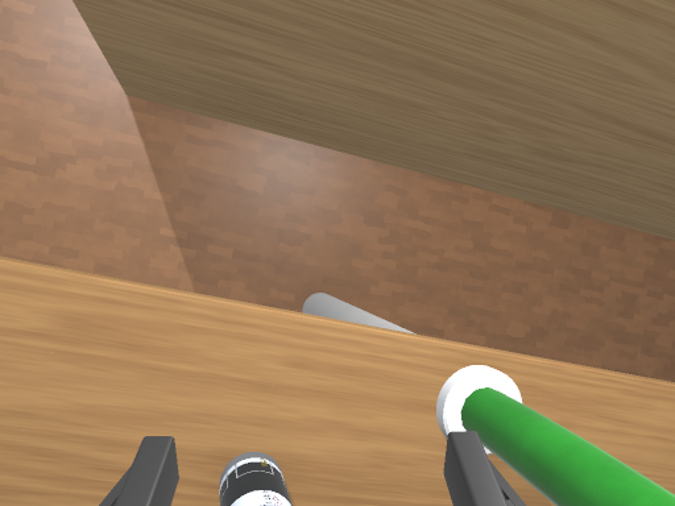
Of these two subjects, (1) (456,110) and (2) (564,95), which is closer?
(2) (564,95)

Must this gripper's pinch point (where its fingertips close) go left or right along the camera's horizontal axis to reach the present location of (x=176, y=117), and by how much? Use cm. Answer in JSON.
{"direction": "left", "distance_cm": 37.8}

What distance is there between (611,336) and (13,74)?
1693mm

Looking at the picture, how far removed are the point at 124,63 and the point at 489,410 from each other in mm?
892

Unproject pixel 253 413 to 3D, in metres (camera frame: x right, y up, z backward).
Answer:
(-0.080, -0.152, -0.504)

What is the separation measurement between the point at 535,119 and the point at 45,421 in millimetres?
764

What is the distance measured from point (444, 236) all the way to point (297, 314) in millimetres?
970

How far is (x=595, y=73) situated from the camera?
2.087 feet

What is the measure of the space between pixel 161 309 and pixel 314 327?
0.14m

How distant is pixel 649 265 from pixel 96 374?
1.60 meters

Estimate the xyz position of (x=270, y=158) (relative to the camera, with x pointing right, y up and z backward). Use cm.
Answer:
(-16.5, 23.3, -131.1)

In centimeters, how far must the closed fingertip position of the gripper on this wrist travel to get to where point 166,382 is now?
42.0

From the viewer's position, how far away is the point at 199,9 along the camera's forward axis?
2.269 feet

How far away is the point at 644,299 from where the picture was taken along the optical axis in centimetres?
157.9

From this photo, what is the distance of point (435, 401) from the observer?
54.8cm

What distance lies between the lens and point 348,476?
0.53 m

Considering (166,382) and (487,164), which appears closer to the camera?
(166,382)

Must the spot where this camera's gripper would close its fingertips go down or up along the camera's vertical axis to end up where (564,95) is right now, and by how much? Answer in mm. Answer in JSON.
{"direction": "up", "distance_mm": 252}

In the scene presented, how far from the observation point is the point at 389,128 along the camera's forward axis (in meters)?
1.05

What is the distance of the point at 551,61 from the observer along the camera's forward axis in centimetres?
62.9

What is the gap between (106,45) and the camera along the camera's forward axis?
911mm

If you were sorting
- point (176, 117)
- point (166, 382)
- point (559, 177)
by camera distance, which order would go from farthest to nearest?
point (176, 117), point (559, 177), point (166, 382)

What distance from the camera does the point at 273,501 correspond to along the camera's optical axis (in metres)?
0.41

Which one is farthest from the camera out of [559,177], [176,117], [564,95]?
[176,117]

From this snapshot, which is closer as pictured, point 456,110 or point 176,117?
point 456,110

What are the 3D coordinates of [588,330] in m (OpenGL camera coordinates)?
(0.728, -0.224, -1.536)

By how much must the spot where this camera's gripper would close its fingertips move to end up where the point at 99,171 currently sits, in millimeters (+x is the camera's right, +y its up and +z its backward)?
(-543, 225, -1118)
